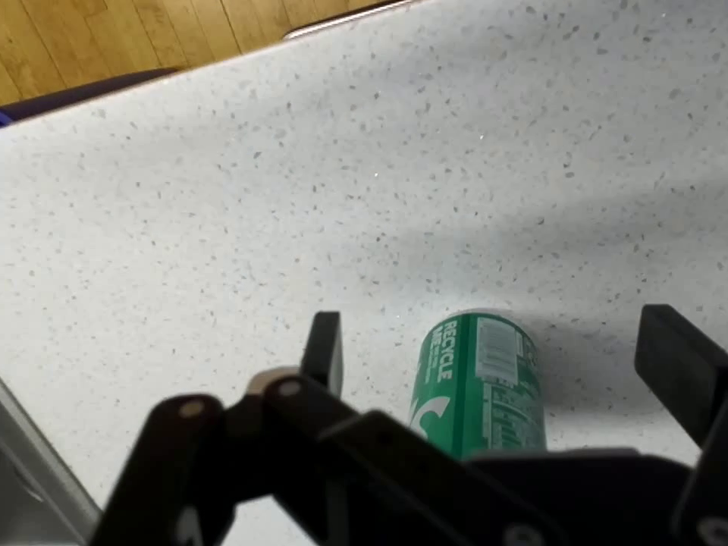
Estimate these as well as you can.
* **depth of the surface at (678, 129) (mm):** 206
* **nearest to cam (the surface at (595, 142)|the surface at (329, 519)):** surface at (329, 519)
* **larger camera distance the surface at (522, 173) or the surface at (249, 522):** surface at (249, 522)
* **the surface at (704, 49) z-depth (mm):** 191
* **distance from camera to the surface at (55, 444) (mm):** 377
